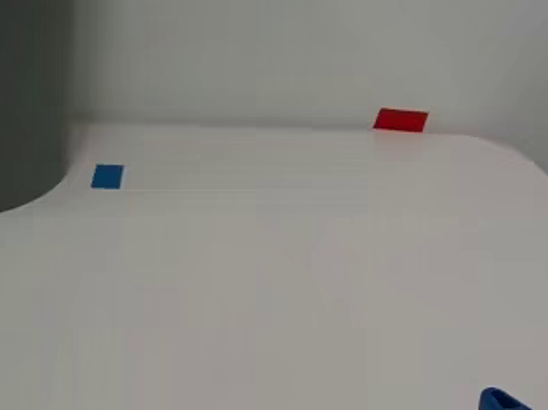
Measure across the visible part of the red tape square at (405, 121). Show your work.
Physical size ≈ 4.6 cm
Edges: (377, 119), (427, 123)
Size in the image = √((427 - 377)² + (123 - 119)²) = 50 px
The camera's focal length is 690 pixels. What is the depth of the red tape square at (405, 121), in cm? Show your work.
Depth = focal length × physical size / size in the image = 690 × 4.6 / 50 = 63.5 cm
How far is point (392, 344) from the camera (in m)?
0.324
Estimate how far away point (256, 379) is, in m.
0.294
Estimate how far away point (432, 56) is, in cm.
56.3
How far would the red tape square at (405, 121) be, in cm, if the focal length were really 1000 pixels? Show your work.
Depth = focal length × physical size / size in the image = 1000 × 4.6 / 50 = 92.0 cm
